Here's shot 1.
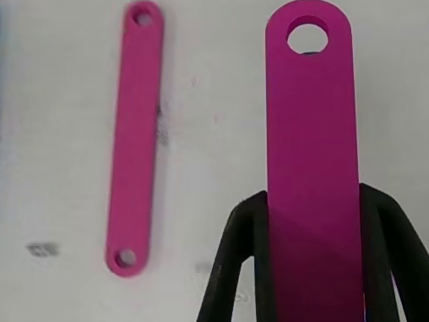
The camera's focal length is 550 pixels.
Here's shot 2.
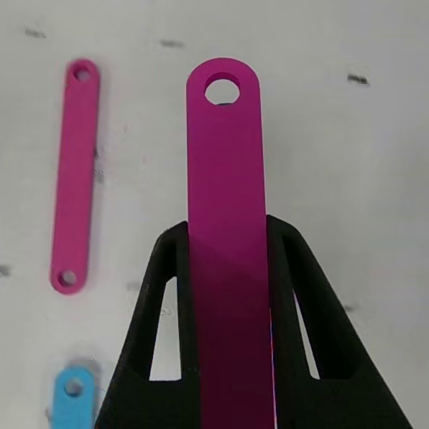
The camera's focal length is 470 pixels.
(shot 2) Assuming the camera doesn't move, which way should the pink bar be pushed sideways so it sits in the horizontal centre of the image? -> right
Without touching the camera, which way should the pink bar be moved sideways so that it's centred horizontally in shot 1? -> right
